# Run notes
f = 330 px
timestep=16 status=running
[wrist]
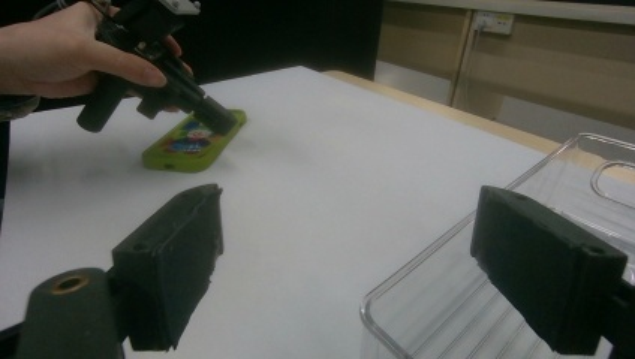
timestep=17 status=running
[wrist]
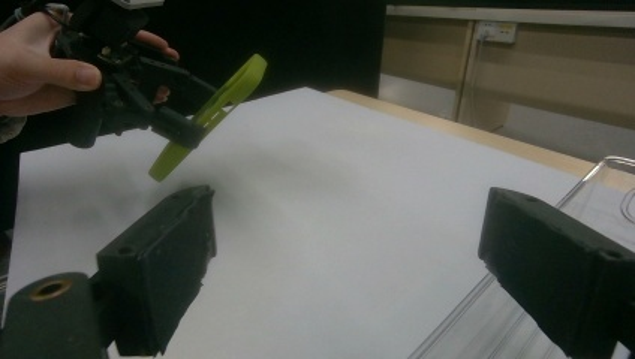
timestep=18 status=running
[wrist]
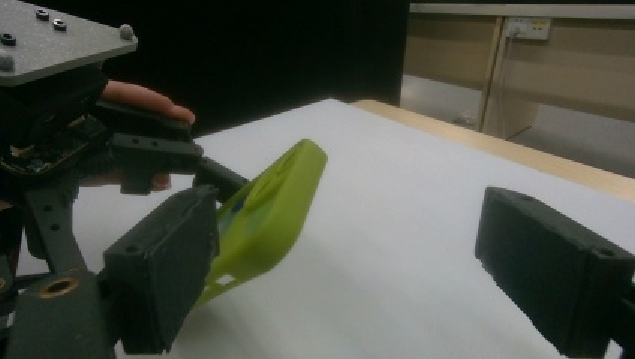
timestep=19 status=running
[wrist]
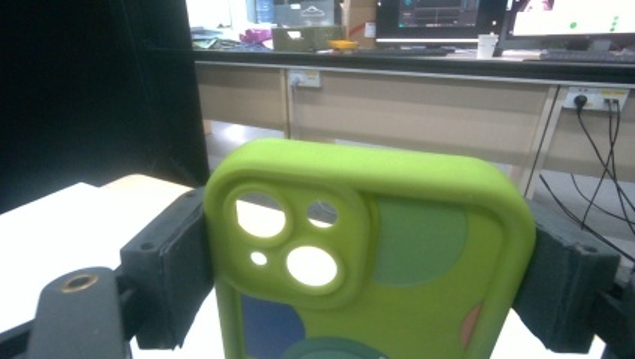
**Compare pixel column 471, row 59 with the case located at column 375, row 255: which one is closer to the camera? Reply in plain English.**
In the depth comparison of pixel column 471, row 59 and the case located at column 375, row 255, the closer one is the case located at column 375, row 255.

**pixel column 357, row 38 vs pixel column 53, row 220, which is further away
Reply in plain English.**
Between pixel column 53, row 220 and pixel column 357, row 38, the one that lies farther from the camera is pixel column 357, row 38.

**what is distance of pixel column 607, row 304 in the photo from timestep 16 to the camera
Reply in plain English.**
The depth at pixel column 607, row 304 in the photo from timestep 16 is 0.066 m.

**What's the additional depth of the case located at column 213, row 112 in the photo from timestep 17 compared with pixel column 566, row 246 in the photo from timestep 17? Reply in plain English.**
Depth-wise, the case located at column 213, row 112 in the photo from timestep 17 exceeds pixel column 566, row 246 in the photo from timestep 17 by 0.214 m.

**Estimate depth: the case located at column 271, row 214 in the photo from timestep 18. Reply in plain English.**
Along the camera's viewing axis, the case located at column 271, row 214 in the photo from timestep 18 is 0.116 m out.

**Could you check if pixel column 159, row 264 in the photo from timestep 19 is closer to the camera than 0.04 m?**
No

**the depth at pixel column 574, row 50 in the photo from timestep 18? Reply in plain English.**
The camera is separated from pixel column 574, row 50 in the photo from timestep 18 by 1.298 m.

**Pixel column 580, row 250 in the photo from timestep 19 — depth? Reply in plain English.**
Pixel column 580, row 250 in the photo from timestep 19 has a depth from the camera of 0.065 m.

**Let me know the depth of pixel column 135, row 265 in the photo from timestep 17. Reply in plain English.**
The camera is separated from pixel column 135, row 265 in the photo from timestep 17 by 0.060 m.

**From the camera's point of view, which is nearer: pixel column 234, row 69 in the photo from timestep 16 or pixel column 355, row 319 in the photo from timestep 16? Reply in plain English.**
Between pixel column 234, row 69 in the photo from timestep 16 and pixel column 355, row 319 in the photo from timestep 16, the one closer to the camera is pixel column 355, row 319 in the photo from timestep 16.

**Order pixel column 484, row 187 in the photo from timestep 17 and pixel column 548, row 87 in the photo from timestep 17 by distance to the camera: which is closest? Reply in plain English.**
Weighing pixel column 484, row 187 in the photo from timestep 17 against pixel column 548, row 87 in the photo from timestep 17 for camera distance, the nearer is pixel column 484, row 187 in the photo from timestep 17.

